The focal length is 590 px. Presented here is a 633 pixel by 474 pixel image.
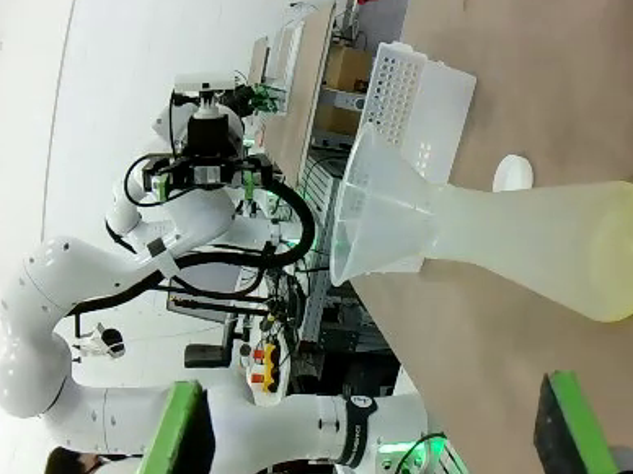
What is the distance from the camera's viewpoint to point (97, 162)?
4.404 m

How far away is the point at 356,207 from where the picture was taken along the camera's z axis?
0.373 m

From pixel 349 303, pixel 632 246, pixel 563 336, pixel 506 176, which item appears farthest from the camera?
pixel 349 303

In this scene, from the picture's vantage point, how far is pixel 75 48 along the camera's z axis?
4051 mm

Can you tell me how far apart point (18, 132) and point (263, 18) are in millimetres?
2076

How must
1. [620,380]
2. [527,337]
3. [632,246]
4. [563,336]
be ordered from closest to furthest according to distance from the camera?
1. [632,246]
2. [620,380]
3. [563,336]
4. [527,337]

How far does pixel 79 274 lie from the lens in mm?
811

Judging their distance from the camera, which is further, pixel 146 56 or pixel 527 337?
pixel 146 56

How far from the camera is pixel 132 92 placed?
4.296 m

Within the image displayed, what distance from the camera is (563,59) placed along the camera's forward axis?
512 mm

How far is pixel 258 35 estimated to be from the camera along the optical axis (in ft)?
14.520

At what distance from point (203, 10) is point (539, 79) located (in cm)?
414.7

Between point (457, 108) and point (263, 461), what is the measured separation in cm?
59.2

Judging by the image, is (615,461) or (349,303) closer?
(615,461)

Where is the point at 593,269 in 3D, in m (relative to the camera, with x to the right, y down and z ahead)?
(0.178, 0.021, 0.354)

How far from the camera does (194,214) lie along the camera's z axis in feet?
2.778

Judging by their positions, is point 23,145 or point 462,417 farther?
point 23,145

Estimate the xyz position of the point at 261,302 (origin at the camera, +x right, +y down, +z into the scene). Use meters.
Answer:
(-0.238, 0.282, 2.547)

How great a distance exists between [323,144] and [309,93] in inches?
17.94

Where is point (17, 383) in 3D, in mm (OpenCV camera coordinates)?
(-442, 215, 779)

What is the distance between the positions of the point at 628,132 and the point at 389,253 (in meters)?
0.223

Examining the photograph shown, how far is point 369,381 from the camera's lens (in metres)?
2.424

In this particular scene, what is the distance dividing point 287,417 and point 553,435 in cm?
84.1
